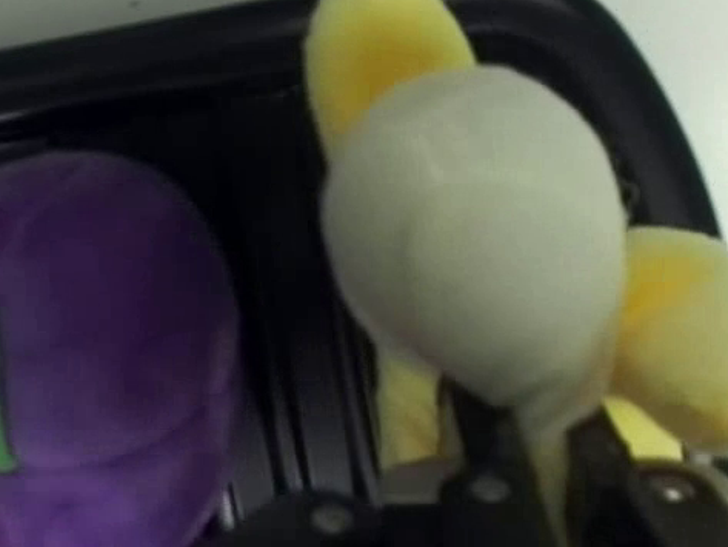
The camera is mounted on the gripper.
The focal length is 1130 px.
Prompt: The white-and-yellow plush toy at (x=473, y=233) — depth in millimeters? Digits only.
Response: 146

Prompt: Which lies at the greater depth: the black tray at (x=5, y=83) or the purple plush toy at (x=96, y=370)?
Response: black tray

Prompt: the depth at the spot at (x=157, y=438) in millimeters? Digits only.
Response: 189

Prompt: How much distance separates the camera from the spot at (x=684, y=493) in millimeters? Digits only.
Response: 127

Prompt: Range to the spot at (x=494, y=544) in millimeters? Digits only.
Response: 112

